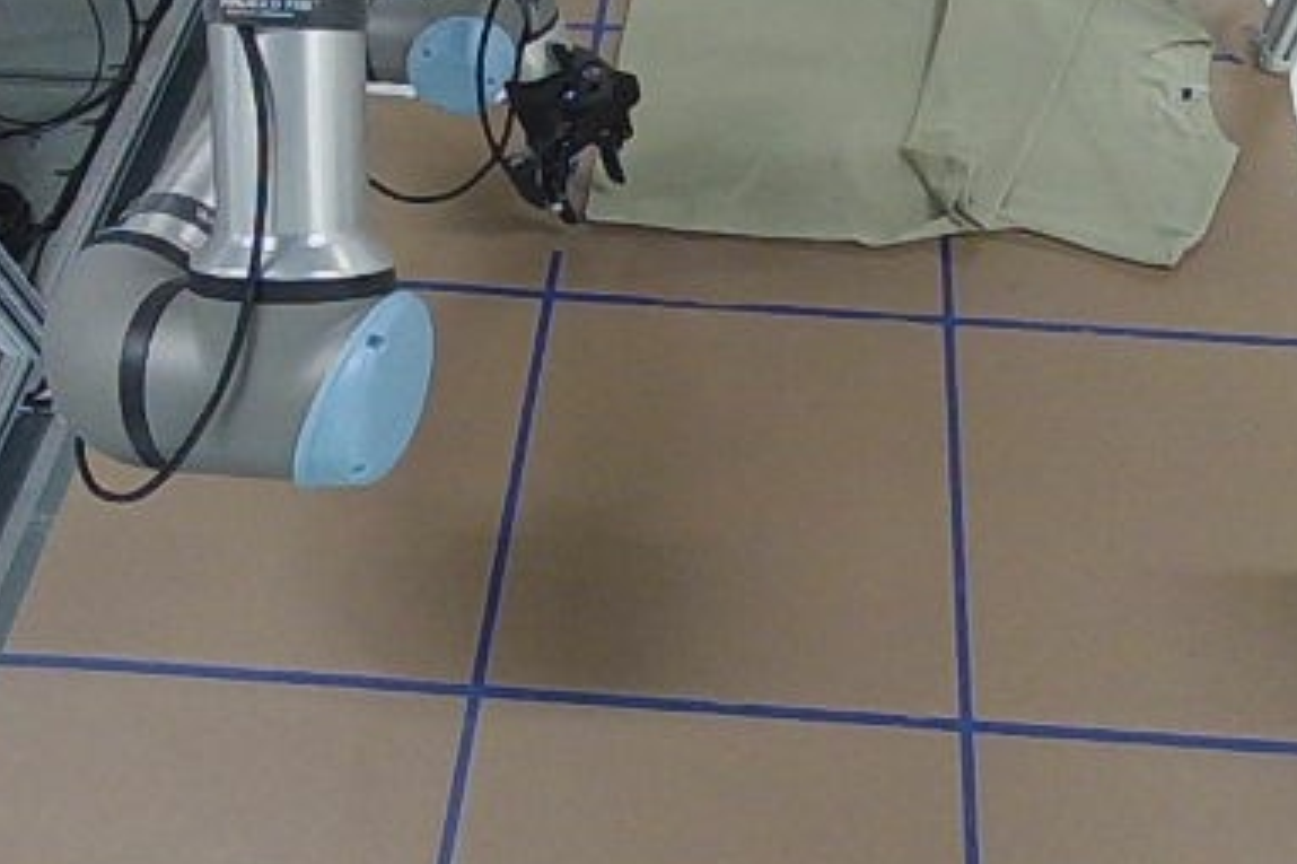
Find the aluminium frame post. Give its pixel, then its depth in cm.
(1278, 28), 138.4 cm
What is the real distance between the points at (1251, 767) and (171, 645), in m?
0.881
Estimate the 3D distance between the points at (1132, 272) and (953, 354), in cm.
21.8
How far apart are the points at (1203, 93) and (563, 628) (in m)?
0.927
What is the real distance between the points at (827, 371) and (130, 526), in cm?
64.6
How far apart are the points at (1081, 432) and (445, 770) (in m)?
0.635
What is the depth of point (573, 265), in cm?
127.1
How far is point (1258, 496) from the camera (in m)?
1.124
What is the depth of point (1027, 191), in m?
1.322
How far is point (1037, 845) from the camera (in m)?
0.955
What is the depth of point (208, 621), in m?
1.055
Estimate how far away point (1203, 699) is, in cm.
101.8
